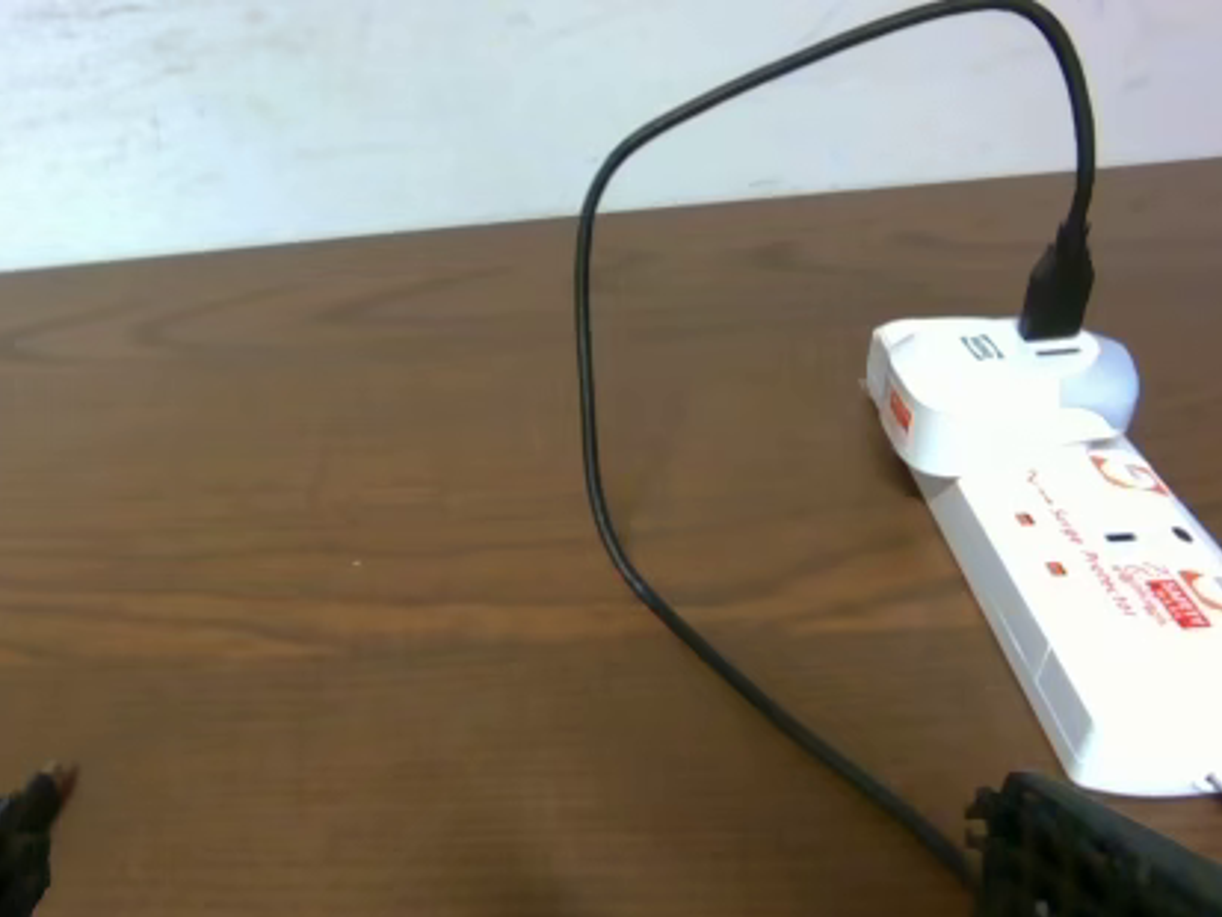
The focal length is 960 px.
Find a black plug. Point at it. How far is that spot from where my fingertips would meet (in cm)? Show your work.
Where the fingertips would meet: pixel (477, 880), depth ≈ 9.5 cm
Black plug: pixel (1063, 270), depth ≈ 28.6 cm
Ahead = object depth - fingertip depth = 28.6 - 9.5 = 19.1 cm
Right of the fingertips ≈ 17.5 cm
Down from the fingertips ≈ -11.2 cm
Straight-line distance = √(ahead² + right² + down²) = √(19.1² + 17.5² + (-11.2)²) = 28.2 cm
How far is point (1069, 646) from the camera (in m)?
0.245
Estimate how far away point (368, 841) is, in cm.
25.4
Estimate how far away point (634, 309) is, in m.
0.467
